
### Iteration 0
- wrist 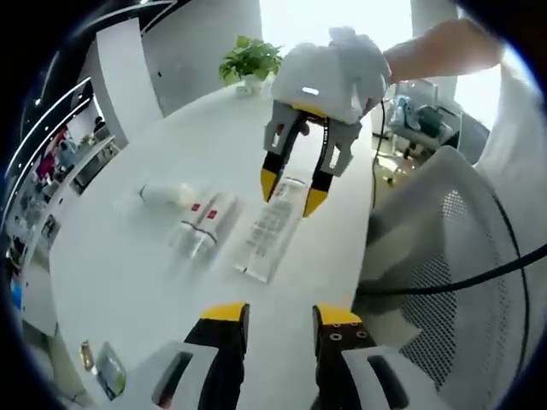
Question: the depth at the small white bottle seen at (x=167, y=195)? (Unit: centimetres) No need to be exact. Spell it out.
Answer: twenty-eight centimetres


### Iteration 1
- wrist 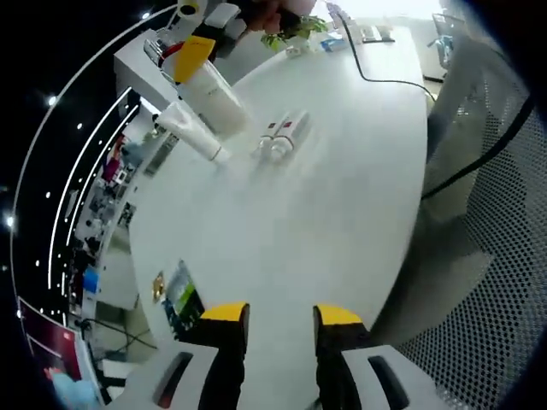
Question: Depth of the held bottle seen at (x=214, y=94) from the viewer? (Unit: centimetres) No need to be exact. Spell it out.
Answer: twelve centimetres

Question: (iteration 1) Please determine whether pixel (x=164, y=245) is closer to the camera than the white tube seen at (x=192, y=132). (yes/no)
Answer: no

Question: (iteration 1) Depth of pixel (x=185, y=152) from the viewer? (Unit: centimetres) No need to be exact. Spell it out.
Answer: sixty-four centimetres


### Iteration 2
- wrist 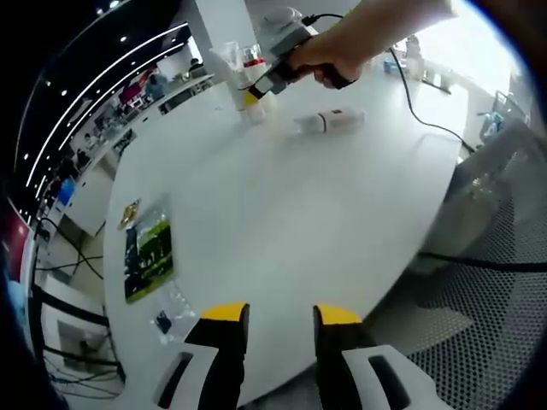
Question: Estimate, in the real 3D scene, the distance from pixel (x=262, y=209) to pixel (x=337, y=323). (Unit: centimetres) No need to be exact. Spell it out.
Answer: fourteen centimetres

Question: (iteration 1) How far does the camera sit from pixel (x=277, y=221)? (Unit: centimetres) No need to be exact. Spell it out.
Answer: twenty-three centimetres


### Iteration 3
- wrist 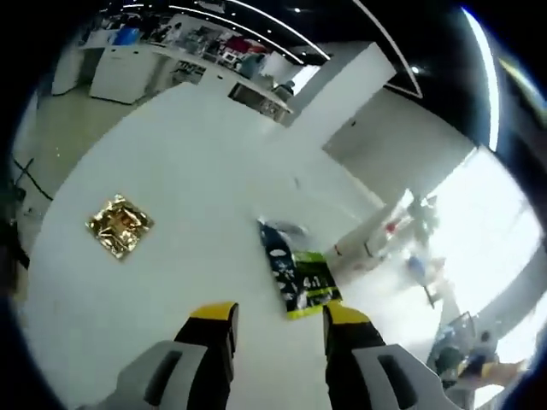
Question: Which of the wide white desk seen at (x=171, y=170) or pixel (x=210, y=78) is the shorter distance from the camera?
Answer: the wide white desk seen at (x=171, y=170)


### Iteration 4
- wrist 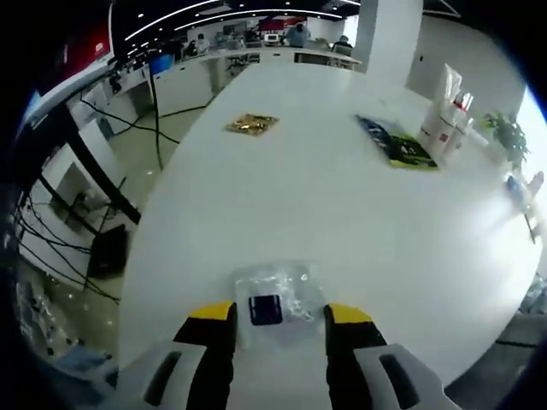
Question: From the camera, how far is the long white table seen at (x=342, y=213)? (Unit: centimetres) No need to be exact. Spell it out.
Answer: seventeen centimetres

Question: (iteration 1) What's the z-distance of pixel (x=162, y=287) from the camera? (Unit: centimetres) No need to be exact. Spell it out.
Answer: thirty-one centimetres


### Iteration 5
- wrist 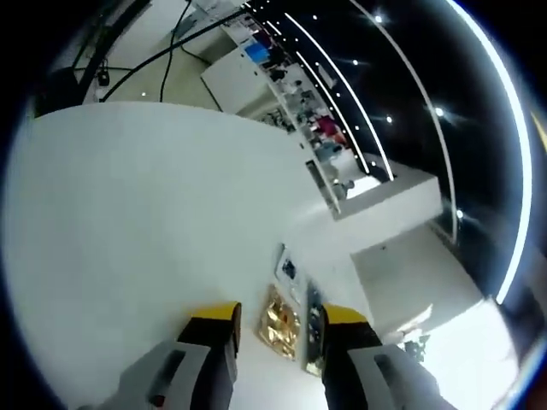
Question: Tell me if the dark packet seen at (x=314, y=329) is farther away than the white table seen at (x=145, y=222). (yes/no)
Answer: yes

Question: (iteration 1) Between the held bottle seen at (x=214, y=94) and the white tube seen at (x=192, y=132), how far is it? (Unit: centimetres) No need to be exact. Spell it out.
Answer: twenty-one centimetres

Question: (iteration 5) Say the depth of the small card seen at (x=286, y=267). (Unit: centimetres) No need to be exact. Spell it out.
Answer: twenty-three centimetres

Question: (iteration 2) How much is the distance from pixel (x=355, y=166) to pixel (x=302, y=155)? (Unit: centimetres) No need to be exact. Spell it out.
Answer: seven centimetres

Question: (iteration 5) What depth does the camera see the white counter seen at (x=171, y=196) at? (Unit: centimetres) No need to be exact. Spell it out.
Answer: eleven centimetres

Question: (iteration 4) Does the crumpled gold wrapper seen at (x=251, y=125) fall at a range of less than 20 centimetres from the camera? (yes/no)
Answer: no

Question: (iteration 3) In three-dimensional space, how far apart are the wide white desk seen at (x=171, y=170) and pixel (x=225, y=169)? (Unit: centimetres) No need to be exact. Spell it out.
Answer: eleven centimetres

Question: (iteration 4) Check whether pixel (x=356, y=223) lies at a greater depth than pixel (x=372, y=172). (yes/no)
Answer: no

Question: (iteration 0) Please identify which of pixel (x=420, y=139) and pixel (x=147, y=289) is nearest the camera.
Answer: pixel (x=147, y=289)

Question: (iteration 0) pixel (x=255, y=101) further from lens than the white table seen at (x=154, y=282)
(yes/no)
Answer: yes

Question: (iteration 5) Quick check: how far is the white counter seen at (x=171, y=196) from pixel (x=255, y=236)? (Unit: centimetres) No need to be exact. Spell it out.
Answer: ten centimetres

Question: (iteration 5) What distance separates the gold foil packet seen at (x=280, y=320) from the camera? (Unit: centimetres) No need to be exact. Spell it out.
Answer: sixteen centimetres

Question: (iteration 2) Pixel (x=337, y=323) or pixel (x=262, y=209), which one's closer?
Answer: pixel (x=337, y=323)

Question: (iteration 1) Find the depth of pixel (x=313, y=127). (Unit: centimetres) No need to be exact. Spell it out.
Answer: twenty-eight centimetres

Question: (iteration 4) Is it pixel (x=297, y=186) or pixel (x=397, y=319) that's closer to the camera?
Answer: pixel (x=397, y=319)

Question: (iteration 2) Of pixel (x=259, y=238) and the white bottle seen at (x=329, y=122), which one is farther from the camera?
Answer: the white bottle seen at (x=329, y=122)

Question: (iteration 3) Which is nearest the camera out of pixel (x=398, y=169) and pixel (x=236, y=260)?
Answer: pixel (x=236, y=260)

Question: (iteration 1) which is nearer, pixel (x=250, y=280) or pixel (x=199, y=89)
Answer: pixel (x=199, y=89)

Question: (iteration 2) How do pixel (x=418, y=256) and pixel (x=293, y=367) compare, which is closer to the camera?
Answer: pixel (x=293, y=367)

